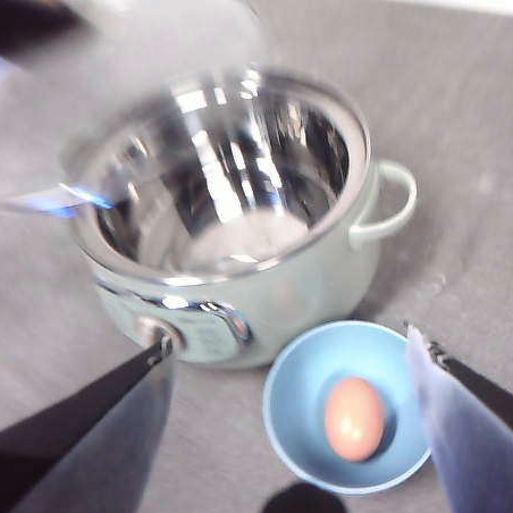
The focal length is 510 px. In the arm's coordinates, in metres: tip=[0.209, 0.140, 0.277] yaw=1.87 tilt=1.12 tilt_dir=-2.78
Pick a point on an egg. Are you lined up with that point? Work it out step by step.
Egg: pixel (355, 418)
Spot straight below the gripper: below the image
Error right in the image ~ 0.018 m
Error up in the image ~ 0.083 m
Image right, in the arm's axes = (cos(yaw), sin(yaw)) = (cos(1.87), sin(1.87)) = (-0.295, 0.956)
Image up, in the arm's axes = (-sin(yaw), cos(yaw)) = (-0.956, -0.295)
Move = error right * image right + error up * image up = 0.018 * (-0.295, 0.956) + 0.083 * (-0.956, -0.295) = (-0.085, -0.007) m
Target = tip + move = (0.209, 0.140) + (-0.085, -0.007) = (0.124, 0.133) m
Length of the move = sqrt((-0.085)**2 + (-0.007)**2) = 0.085 m
Lined up (within 0.02 m)? 0.085 >= 0.02, so no
